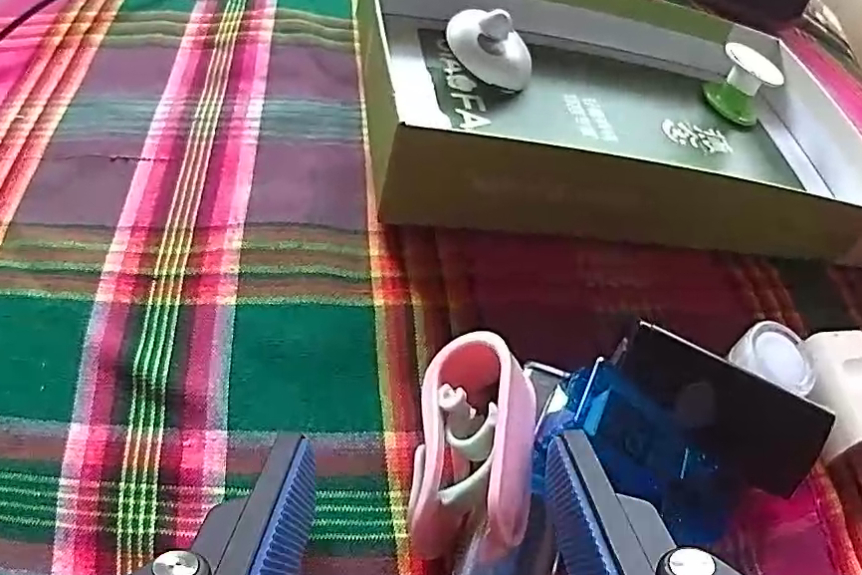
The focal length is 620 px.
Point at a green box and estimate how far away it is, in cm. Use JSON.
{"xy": [579, 180], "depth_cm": 17.3}
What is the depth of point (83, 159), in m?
0.177
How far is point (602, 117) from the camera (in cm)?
24.9
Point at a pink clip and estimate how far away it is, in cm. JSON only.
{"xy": [491, 463], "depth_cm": 11.7}
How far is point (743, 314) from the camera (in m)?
0.195
